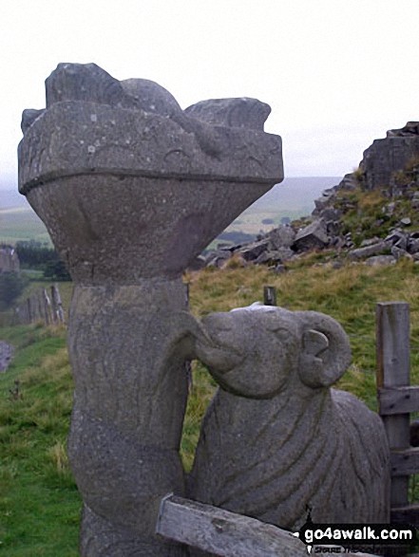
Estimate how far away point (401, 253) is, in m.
10.422
